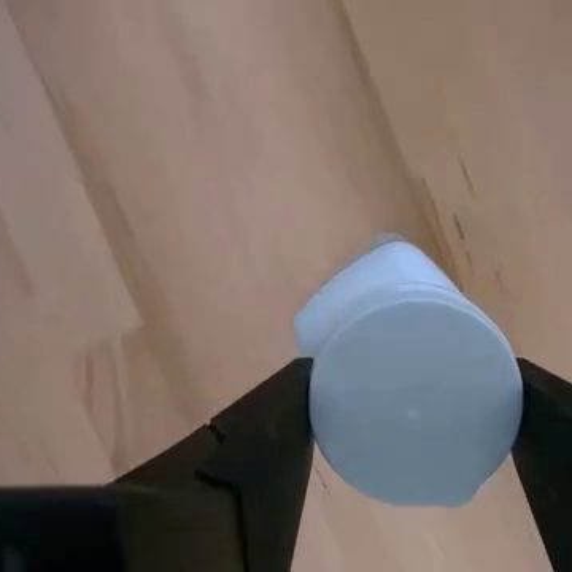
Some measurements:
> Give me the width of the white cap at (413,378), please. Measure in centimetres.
4.9 centimetres.
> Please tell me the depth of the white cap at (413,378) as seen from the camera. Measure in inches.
3.7 inches.
